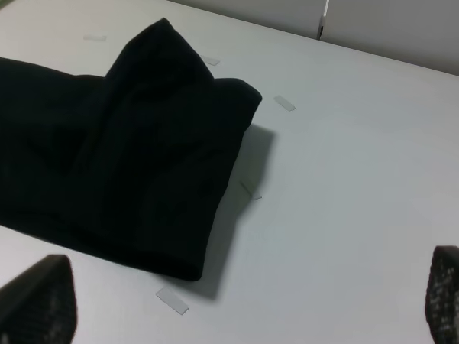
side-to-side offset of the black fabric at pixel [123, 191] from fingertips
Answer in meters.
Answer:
Left 0.096 meters.
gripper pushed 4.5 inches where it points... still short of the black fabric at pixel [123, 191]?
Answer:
Yes.
